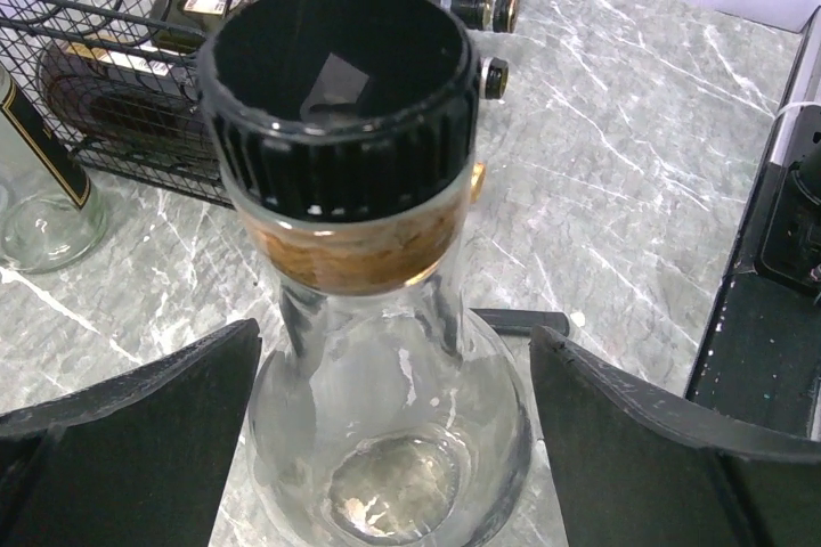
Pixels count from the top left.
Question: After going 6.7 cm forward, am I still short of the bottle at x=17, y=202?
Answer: Yes

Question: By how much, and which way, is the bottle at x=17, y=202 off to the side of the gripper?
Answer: 23.2 cm to the left

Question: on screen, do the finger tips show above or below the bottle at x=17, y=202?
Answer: Below

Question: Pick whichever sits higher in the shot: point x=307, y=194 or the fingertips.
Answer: Point x=307, y=194

